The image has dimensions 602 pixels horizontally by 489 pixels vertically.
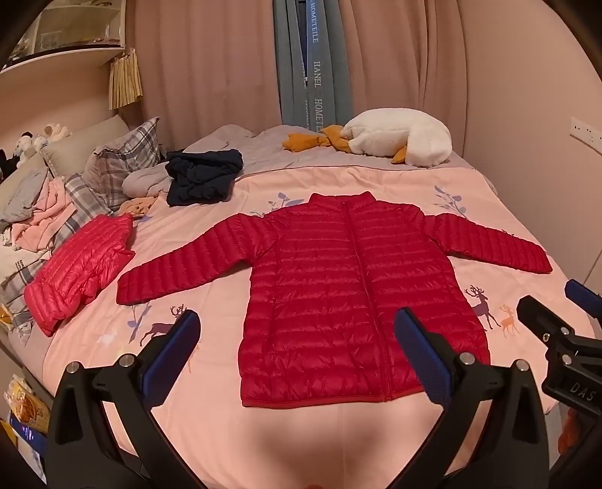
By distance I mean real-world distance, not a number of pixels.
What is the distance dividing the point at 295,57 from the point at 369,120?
71.2 centimetres

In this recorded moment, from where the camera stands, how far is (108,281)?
1.511 feet

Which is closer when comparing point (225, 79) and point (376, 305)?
point (376, 305)

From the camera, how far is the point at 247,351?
0.300 meters

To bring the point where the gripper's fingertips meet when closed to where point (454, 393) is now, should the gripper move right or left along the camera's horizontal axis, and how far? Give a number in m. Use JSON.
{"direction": "right", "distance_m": 0.050}

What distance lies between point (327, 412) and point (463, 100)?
6.121 ft

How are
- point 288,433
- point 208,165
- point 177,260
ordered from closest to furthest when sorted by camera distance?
1. point 288,433
2. point 177,260
3. point 208,165

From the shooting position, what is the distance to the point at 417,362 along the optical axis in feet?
0.263

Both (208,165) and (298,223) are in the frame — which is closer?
(298,223)

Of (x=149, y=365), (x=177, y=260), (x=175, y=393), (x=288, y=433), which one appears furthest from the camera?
(x=177, y=260)

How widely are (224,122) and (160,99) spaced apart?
1.729 ft

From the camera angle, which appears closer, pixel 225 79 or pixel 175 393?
pixel 175 393

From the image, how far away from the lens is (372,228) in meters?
0.528

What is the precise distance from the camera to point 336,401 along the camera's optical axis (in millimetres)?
241

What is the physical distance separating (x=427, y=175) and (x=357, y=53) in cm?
93.1

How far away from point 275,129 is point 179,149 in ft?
2.323

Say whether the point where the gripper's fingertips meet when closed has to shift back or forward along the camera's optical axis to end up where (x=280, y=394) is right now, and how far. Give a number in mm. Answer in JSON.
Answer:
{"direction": "forward", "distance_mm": 115}

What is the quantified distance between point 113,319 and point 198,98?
1.421m

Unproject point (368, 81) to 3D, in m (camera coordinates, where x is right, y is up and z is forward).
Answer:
(0.434, 1.014, 1.129)

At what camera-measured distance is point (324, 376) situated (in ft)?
0.841

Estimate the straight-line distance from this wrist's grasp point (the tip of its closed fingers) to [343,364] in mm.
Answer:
188

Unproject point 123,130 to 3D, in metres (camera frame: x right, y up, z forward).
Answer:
(-1.213, 0.795, 1.115)

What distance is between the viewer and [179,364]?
0.080 meters

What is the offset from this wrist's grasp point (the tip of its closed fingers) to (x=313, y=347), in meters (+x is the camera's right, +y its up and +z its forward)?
(0.022, -0.103, 0.162)

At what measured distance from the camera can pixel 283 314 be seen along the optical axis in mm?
354

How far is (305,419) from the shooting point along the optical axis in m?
0.241

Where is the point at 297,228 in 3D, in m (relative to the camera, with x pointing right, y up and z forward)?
(-0.001, 0.038, 0.547)
